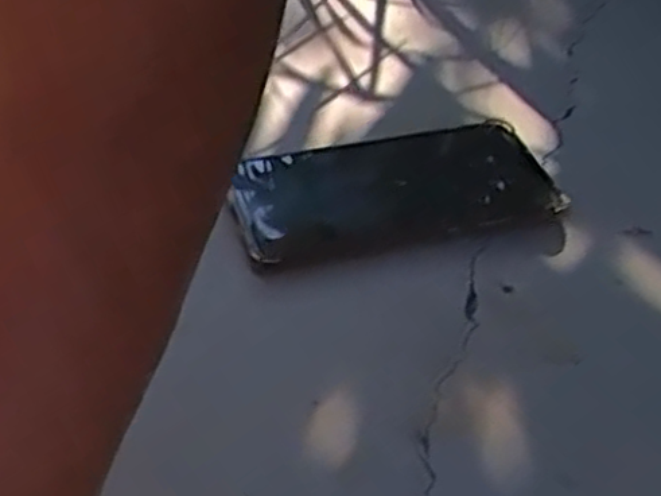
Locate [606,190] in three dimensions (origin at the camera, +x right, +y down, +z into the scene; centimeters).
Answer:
(18.5, -3.8, 64.3)

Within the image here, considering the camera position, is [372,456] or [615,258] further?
[615,258]

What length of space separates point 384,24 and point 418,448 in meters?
0.305

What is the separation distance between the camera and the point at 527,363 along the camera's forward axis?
41.7cm

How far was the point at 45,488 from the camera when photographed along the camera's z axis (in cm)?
20.4

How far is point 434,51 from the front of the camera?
1.816ft

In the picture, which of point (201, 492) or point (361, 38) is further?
point (361, 38)

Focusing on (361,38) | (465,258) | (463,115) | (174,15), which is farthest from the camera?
(361,38)

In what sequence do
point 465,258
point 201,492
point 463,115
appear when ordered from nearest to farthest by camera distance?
1. point 201,492
2. point 465,258
3. point 463,115

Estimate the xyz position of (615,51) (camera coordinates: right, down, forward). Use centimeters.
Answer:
(14.4, -9.9, 48.5)

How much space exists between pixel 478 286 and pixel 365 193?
0.241 ft

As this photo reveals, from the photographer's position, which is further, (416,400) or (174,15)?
(416,400)

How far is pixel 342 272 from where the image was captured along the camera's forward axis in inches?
17.25

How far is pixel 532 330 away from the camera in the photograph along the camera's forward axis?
0.419m

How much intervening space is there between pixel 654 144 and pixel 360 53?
172 mm

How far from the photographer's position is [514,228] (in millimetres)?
462

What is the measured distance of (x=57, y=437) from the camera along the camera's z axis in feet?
0.678

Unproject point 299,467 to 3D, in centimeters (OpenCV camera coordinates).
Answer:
(-1.2, 8.2, 35.9)

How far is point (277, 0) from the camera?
0.247 metres

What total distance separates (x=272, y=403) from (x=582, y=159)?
321mm

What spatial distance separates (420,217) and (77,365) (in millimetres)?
280

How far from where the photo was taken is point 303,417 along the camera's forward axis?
376 mm

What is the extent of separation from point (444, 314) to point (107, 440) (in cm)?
23.5
